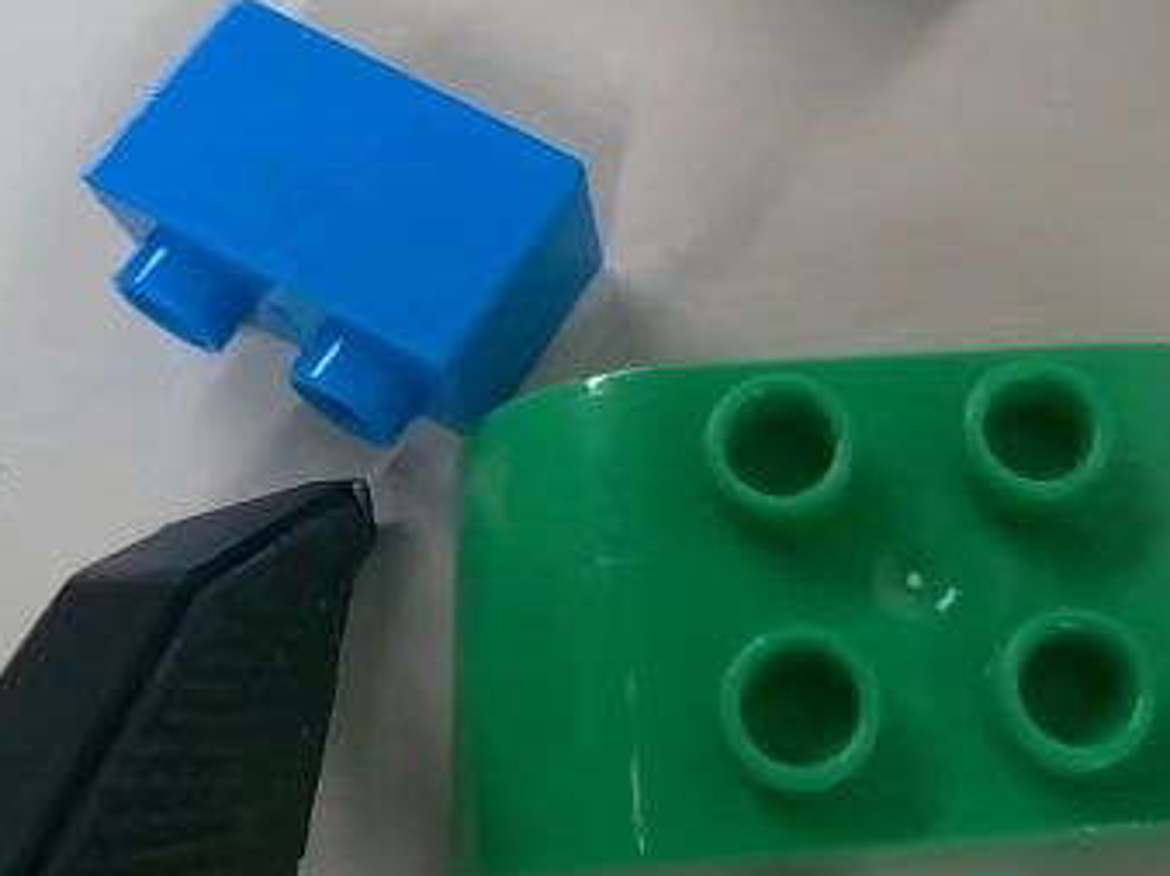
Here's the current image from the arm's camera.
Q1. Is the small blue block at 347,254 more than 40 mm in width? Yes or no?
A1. no

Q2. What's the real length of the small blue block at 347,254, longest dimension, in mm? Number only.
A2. 34

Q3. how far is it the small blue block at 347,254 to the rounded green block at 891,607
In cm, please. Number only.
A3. 5

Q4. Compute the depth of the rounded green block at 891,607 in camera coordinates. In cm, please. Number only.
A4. 8

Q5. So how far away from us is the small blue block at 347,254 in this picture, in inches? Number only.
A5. 4

